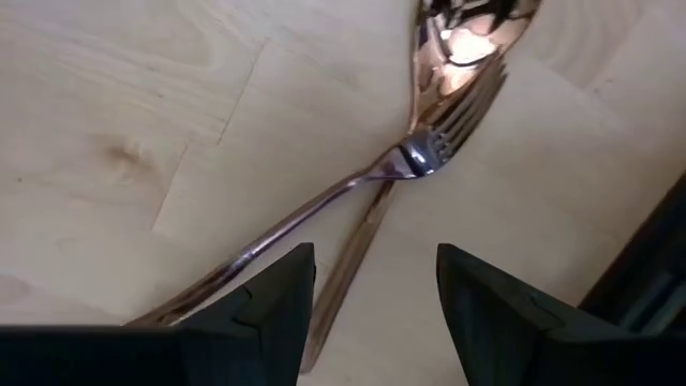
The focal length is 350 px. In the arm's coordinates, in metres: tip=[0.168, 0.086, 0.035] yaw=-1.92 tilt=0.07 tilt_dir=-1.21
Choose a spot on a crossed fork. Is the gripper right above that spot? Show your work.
Crossed fork: pixel (402, 162)
Going straight down, the gripper lands at: (362, 205)
Offset right in the picture ≈ 0.016 m
Offset up in the picture ≈ 0.020 m
Picture right, in the arm's axes = (cos(yaw), sin(yaw)) = (cos(-1.92), sin(-1.92)) = (-0.342, -0.940)
Picture up, in the arm's axes = (-sin(yaw), cos(yaw)) = (0.940, -0.342)
Move = offset right × picture right + offset up × picture up = 0.016 × (-0.342, -0.940) + 0.020 × (0.940, -0.342) = (0.013, -0.022) m
Target = tip + move = (0.168, 0.086) + (0.013, -0.022) = (0.181, 0.064) m
Distance to move = √(0.013² + (-0.022)²) = 0.026 m
Lined up (within 0.02 m)? 0.026 ≥ 0.02, so no
